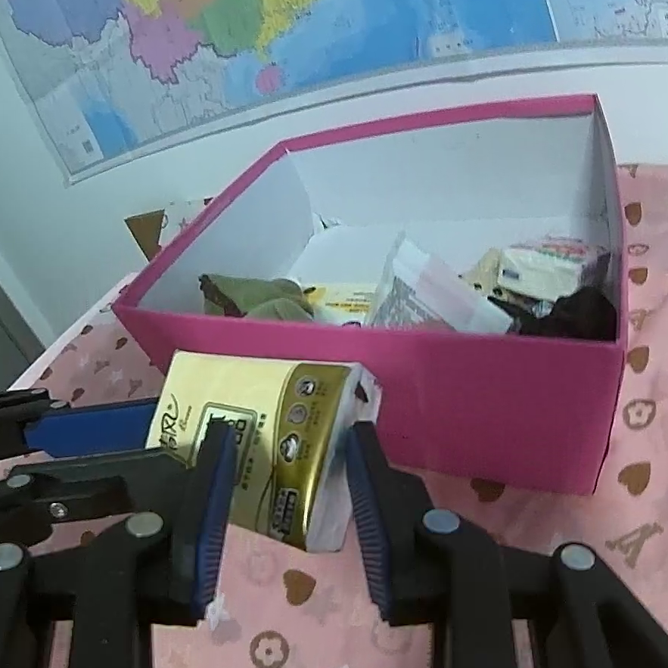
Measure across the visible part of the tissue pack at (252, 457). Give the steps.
True size ≈ 4.9 cm
Edges: (234, 525), (279, 359)
Size in pixels = √((279 − 234)² + (525 − 359)²) = 172 px
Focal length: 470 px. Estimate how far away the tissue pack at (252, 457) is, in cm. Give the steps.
Depth = focal length × true size / size in pixels = 470 × 4.9 / 172 = 13.4 cm
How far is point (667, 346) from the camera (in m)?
0.20
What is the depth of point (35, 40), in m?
0.50
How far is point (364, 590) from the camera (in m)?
0.17
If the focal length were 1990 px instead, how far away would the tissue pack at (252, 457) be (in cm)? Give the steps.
Depth = focal length × true size / size in pixels = 1990 × 4.9 / 172 = 56.7 cm
